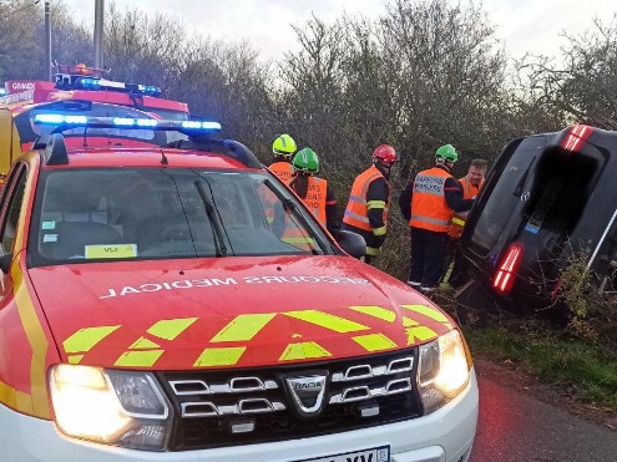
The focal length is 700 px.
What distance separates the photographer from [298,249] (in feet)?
12.4

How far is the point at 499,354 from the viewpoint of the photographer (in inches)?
245

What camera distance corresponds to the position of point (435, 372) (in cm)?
281

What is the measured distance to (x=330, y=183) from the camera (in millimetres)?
12358

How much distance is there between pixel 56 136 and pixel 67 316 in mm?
1677

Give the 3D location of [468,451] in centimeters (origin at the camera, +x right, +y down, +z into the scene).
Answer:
(65, 90, 292)

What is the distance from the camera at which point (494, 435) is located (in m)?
4.46

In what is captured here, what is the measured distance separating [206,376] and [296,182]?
16.4ft

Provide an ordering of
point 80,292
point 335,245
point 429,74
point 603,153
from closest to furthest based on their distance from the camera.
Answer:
point 80,292 < point 335,245 < point 603,153 < point 429,74

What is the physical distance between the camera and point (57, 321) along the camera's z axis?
2497 mm

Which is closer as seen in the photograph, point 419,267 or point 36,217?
point 36,217

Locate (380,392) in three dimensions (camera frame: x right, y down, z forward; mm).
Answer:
(261, 587, 2565)

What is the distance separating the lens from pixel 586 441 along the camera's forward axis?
14.6 feet

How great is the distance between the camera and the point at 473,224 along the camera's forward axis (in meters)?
6.66

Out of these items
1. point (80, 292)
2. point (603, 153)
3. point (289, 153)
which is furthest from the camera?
point (289, 153)

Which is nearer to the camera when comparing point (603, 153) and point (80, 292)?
point (80, 292)

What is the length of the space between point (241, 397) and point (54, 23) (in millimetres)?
39318

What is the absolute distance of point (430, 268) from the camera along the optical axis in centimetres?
786

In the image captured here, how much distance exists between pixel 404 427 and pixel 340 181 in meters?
9.76

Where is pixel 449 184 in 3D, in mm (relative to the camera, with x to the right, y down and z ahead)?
(1494, -490, 7564)

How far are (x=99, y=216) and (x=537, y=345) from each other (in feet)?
13.3

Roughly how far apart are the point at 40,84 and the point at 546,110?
781 cm

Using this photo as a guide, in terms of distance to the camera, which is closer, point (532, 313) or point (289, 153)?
point (532, 313)
